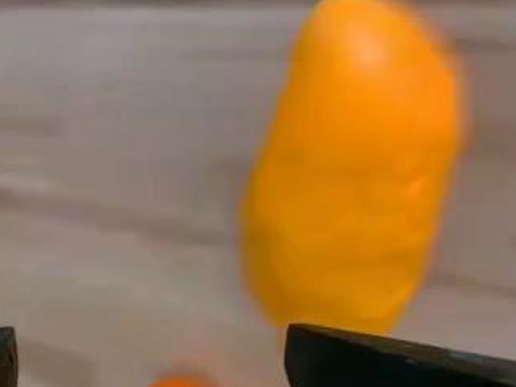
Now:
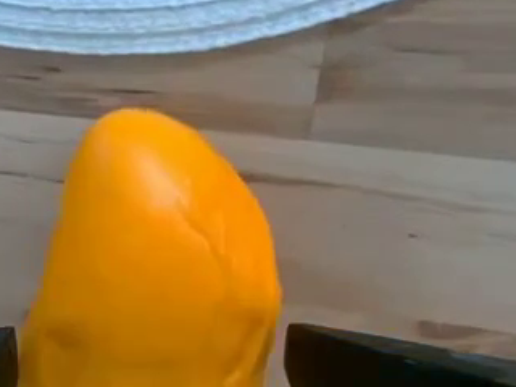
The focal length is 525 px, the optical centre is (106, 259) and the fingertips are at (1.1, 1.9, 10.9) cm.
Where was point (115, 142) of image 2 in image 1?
[332, 21]
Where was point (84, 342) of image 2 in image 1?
[306, 160]
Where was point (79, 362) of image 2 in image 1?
[296, 174]
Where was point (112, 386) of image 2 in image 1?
[317, 188]
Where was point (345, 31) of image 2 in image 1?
out of view
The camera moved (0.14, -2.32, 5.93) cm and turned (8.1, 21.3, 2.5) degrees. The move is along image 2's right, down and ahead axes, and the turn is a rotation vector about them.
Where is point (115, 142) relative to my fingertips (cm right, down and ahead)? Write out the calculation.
Match in image 1: (332, 21)
Lens distortion: too large to triangulate
Estimated depth ≈ 10.6 cm
Right of the camera = (x - centre x) · depth / focal length = (115 - 106) · 10.6 / 525 = 0.2 cm
Down from the camera = (y - centre y) · depth / focal length = (142 - 259) · 10.6 / 525 = -2.4 cm
From the fingertips = (right, down, depth) - fingertips = (0.2, -2.4, 10.6) - (1.1, 1.9, 10.9) = (-0.9, -4.3, -0.3) cm
Between the fingers? no
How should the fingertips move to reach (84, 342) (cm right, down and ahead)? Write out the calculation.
Match in image 1: (306, 160)
Lens distortion: small
Without the rotation = (306, 160) rotated by (-8.1, -21.3, -2.5) degrees = (98, 236)
Parallax in y = 236 - 342 = -106 px
Pixels from centre = 236 - 259 = -23 px
Depth = (focal length · move down - pixels from centre · move ahead) / parallax = (525 · (-2.32) - (-23) · 5.93) / (-106) = (-1218 - (-136.39)) / (-106) = -1081.61 / (-106) = 10.2 cm
Right of the camera = (x - centre x) · depth / focal length = (84 - 106) · 10.2 / 525 = -0.4 cm
Down from the camera = (y - centre y) · depth / focal length = (342 - 259) · 10.2 / 525 = 1.6 cm
From the fingertips = (right, down, depth) - fingertips = (-0.4, 1.6, 10.2) - (1.1, 1.9, 10.9) = (-1.5, -0.3, -0.7) cm
Between the fingers? yes
